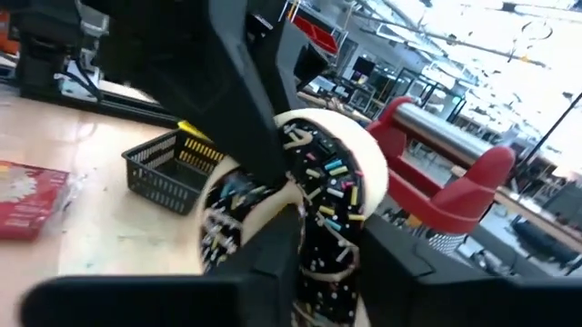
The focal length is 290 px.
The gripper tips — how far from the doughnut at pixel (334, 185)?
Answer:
Around 0.9 in to the doughnut at pixel (334, 185).
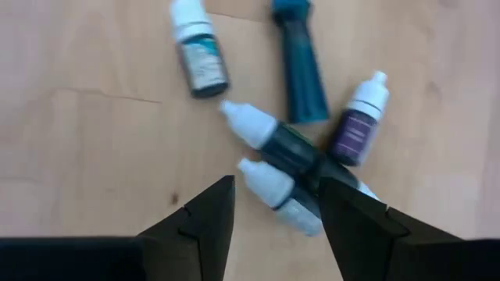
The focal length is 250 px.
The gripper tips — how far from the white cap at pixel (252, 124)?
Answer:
Around 1.1 in to the white cap at pixel (252, 124).
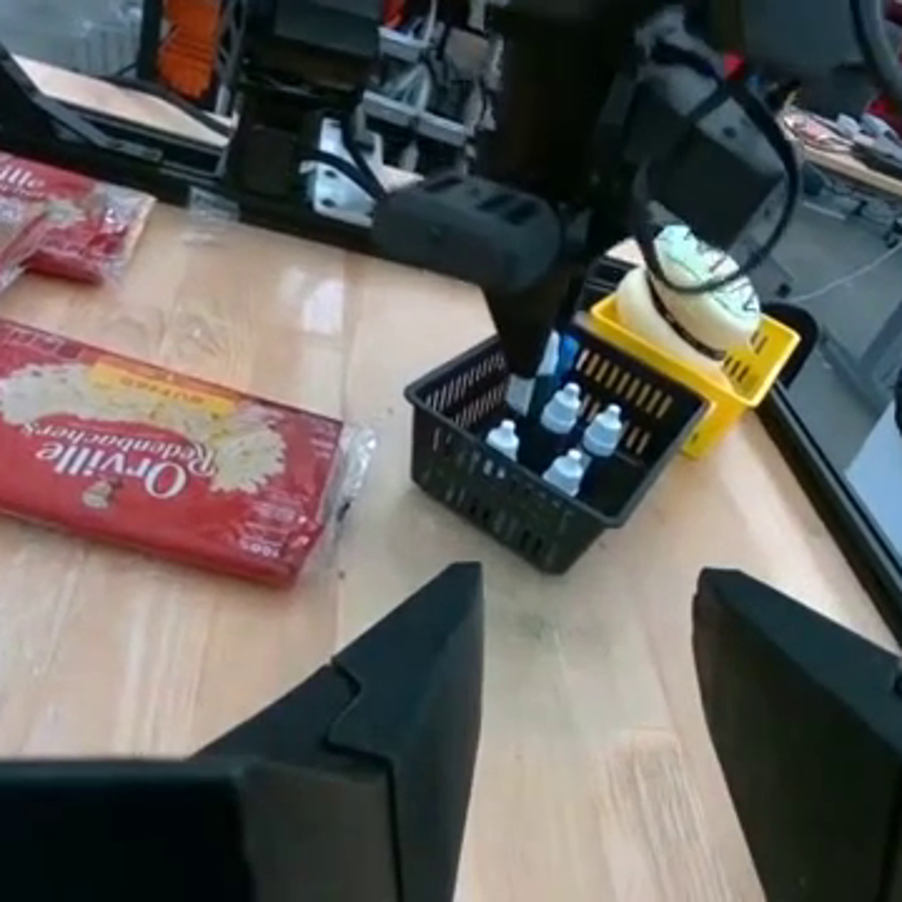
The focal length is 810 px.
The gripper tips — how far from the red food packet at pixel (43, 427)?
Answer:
Around 11.0 in to the red food packet at pixel (43, 427).
